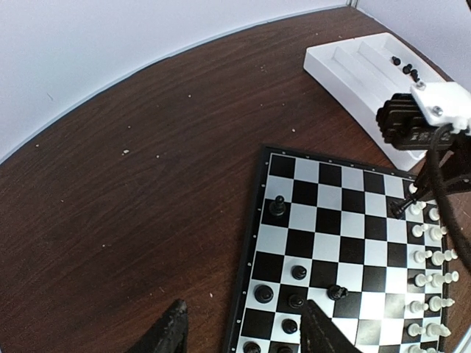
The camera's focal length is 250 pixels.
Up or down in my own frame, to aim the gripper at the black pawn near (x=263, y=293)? down
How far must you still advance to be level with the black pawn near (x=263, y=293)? 4.3 inches
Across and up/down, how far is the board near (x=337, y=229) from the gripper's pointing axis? 4.3 inches right / 2.9 inches down
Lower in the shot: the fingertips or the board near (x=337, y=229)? the fingertips
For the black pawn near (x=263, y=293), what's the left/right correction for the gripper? 0.8 inches right
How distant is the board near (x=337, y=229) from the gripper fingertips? 8.3 inches
